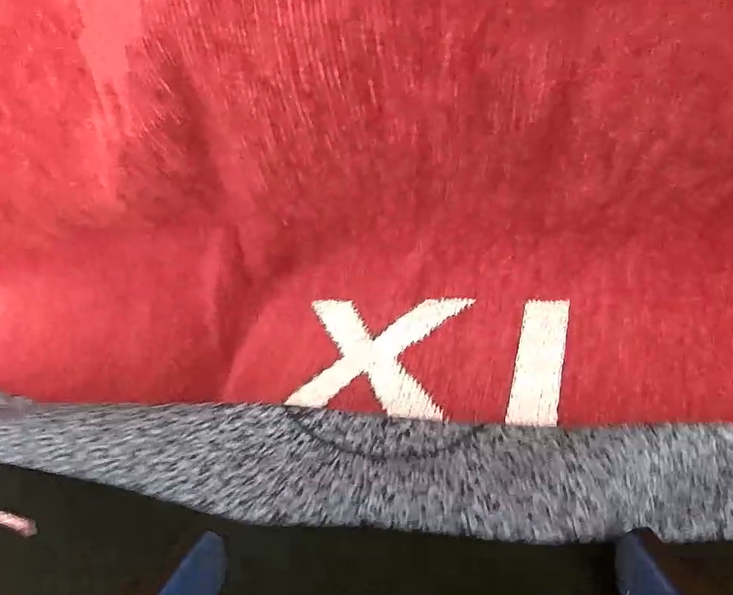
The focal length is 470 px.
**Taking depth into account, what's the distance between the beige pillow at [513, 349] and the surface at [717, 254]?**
No beige pillow in view, so I can't say.

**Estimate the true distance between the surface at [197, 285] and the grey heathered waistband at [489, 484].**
Around 13.8 cm, point to point.

